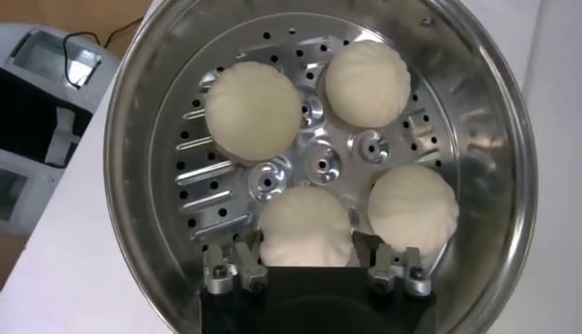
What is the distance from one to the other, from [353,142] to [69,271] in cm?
34.7

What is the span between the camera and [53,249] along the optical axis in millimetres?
336

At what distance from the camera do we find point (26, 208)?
747mm

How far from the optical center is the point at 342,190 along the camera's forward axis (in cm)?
26.1

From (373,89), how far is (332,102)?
37mm

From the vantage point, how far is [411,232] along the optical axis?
0.230 metres

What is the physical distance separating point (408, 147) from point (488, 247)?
105mm

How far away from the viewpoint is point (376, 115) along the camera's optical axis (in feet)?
0.809

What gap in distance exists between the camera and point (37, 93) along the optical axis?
0.702 m

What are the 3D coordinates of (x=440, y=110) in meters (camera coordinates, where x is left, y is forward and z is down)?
(-0.141, 0.287, -0.056)

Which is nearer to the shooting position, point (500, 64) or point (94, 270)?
point (500, 64)

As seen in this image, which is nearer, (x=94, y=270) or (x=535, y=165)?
(x=535, y=165)

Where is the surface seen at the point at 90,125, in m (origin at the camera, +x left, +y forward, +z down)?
(0.250, 0.362, -0.052)

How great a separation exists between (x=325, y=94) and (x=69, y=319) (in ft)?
1.216

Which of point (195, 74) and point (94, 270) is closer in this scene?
point (195, 74)

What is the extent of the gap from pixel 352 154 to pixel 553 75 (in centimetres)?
44.7

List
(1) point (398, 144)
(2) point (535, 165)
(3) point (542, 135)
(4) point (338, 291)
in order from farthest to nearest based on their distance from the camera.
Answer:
(3) point (542, 135)
(1) point (398, 144)
(2) point (535, 165)
(4) point (338, 291)

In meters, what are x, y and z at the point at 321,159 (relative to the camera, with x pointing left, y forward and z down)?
(-0.024, 0.261, -0.008)

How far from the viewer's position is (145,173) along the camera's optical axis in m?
0.204

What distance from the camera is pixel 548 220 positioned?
40.3 centimetres

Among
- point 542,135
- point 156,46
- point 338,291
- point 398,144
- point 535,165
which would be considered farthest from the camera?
point 542,135

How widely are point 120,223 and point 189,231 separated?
0.248 feet

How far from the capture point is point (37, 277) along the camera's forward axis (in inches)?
12.97
